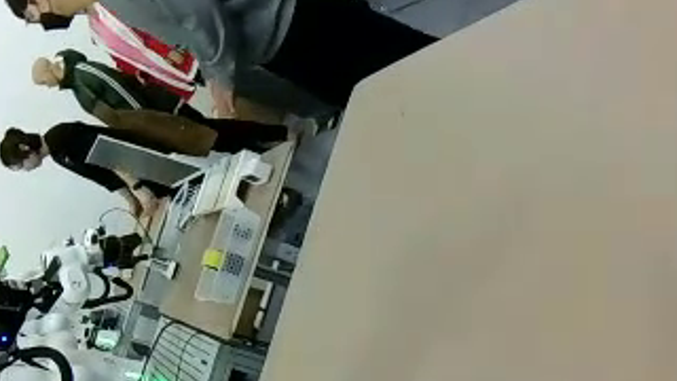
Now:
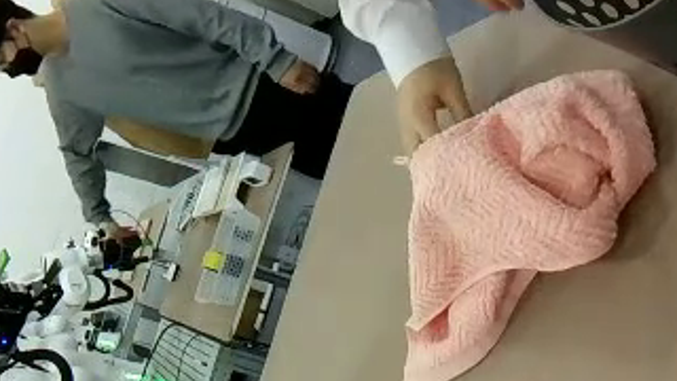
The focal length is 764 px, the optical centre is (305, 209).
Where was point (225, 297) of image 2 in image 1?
[224, 295]
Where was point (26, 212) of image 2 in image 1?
[26, 210]
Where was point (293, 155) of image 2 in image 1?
[293, 153]
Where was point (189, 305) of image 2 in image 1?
[188, 303]
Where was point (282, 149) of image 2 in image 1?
[282, 147]
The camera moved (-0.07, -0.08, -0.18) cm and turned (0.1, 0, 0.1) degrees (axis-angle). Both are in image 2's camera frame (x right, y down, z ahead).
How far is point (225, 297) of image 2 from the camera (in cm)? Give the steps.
Same point in image 1: (224, 295)
Lens distortion: small
Without the rotation = (224, 295) rotated by (-0.1, 0, -0.1) degrees = (224, 296)
Shift in x = 224 - 225 = -1 px, too small to triangulate
Estimated depth ~ 219.4 cm
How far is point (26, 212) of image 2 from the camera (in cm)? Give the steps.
Same point in image 1: (26, 210)
Lens distortion: too large to triangulate
Estimated depth ~ 429.9 cm
